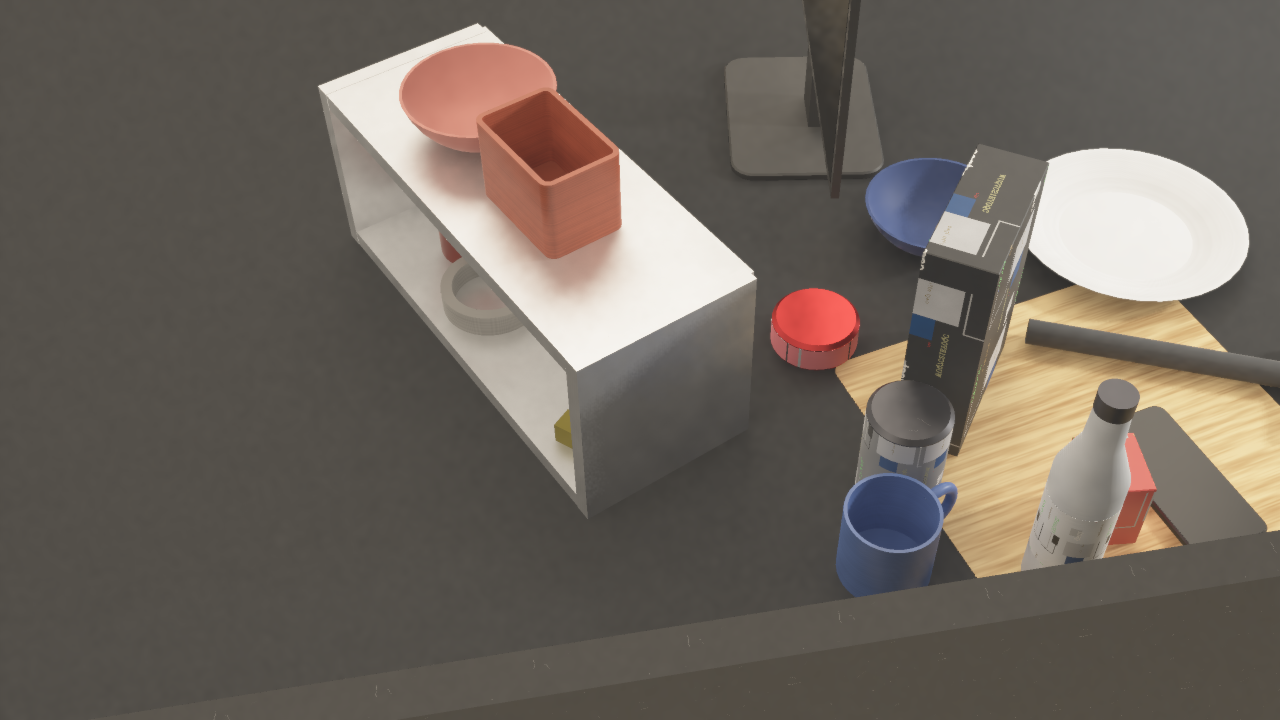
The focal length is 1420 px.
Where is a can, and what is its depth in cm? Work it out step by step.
Position in the image: (906, 432)
Edge pixels: (901, 473), (915, 381)
Apparent span = √((915 - 901)² + (473 - 381)²) = 93 px
True span ≈ 8.0 cm
Depth = focal length × true span / apparent span = 1420 × 8.0 / 93 = 122.2 cm
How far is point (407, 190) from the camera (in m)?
1.280
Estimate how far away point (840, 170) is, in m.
1.317
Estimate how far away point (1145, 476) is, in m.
1.180
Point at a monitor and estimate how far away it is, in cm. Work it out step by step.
Position in the image: (789, 111)
Edge pixels: (727, 112), (870, 91)
Apparent span = √((870 - 727)² + (112 - 91)²) = 145 px
True span ≈ 17.1 cm
Depth = focal length × true span / apparent span = 1420 × 17.1 / 145 = 167.5 cm
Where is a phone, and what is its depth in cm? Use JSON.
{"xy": [1190, 484], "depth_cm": 125.8}
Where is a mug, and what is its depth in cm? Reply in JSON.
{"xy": [894, 526], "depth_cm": 123.3}
